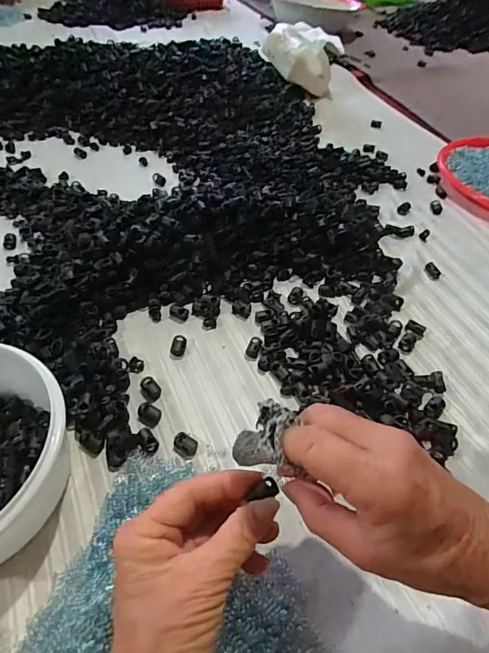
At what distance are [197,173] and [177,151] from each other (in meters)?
0.064

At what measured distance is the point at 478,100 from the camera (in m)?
0.849

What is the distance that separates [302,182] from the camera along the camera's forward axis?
0.563 metres

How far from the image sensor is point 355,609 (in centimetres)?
28.4

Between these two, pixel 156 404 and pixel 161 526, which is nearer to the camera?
pixel 161 526

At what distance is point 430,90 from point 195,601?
99.2 cm

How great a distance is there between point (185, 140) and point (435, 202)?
1.251ft

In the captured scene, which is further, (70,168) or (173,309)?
(70,168)

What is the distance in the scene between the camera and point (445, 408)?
0.382m

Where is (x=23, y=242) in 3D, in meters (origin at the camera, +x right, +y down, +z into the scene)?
(-0.265, -0.101, 0.499)

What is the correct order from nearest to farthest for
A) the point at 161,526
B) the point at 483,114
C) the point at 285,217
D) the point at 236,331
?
the point at 161,526
the point at 236,331
the point at 285,217
the point at 483,114

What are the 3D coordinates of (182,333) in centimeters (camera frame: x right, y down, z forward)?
(-6.4, 0.7, 43.0)

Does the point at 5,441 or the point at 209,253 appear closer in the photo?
the point at 5,441

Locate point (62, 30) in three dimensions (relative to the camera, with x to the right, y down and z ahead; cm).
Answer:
(-44.1, -71.6, 100.9)

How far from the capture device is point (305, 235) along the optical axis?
49.1 centimetres

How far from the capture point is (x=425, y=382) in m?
0.393

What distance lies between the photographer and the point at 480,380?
1.318ft

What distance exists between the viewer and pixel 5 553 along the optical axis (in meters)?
0.293

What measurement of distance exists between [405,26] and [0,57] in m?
0.933

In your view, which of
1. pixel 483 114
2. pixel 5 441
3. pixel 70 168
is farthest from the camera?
pixel 483 114

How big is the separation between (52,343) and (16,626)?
8.37 inches

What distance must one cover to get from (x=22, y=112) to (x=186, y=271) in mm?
458

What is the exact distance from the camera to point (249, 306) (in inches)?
17.84
